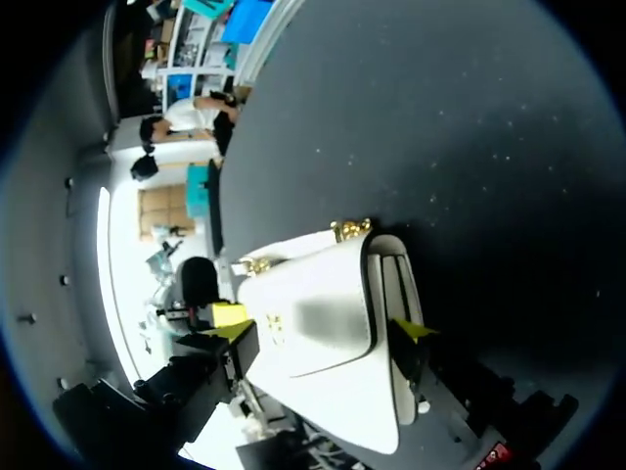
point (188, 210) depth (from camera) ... 128 cm
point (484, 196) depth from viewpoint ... 7 cm
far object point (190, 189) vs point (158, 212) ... point (158, 212)
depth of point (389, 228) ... 12 cm
